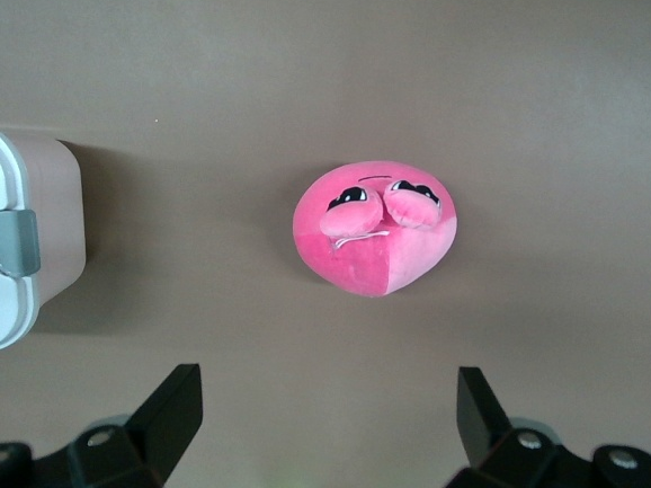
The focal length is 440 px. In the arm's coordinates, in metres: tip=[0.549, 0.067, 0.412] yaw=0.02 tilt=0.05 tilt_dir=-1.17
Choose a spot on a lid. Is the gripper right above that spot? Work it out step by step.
Lid: at (18, 225)
Spot straight below the gripper: (343, 241)
Gap right in the picture ≈ -0.308 m
Gap up in the picture ≈ 0.017 m
Picture right, in the arm's axes = (cos(yaw), sin(yaw)) = (cos(0.02), sin(0.02)) = (1.000, 0.020)
Picture up, in the arm's axes = (-sin(yaw), cos(yaw)) = (-0.020, 1.000)
Move = gap right · picture right + gap up · picture up = -0.308 · (1.000, 0.020) + 0.017 · (-0.020, 1.000) = (-0.308, 0.011) m
Target = tip + move = (0.549, 0.067) + (-0.308, 0.011) = (0.241, 0.078) m
Distance to move = √((-0.308)² + 0.011²) = 0.308 m
Lined up (within 0.02 m)? 0.308 ≥ 0.02, so no
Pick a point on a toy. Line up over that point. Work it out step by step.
Toy: at (374, 223)
Spot straight below the gripper: (343, 241)
Gap right in the picture ≈ 0.028 m
Gap up in the picture ≈ 0.017 m
Picture right, in the arm's axes = (cos(yaw), sin(yaw)) = (cos(0.02), sin(0.02)) = (1.000, 0.020)
Picture up, in the arm's axes = (-sin(yaw), cos(yaw)) = (-0.020, 1.000)
Move = gap right · picture right + gap up · picture up = 0.028 · (1.000, 0.020) + 0.017 · (-0.020, 1.000) = (0.028, 0.018) m
Target = tip + move = (0.549, 0.067) + (0.028, 0.018) = (0.577, 0.085) m
Distance to move = √(0.028² + 0.018²) = 0.033 m
Lined up before the move (within 0.02 m)? 0.033 ≥ 0.02, so no
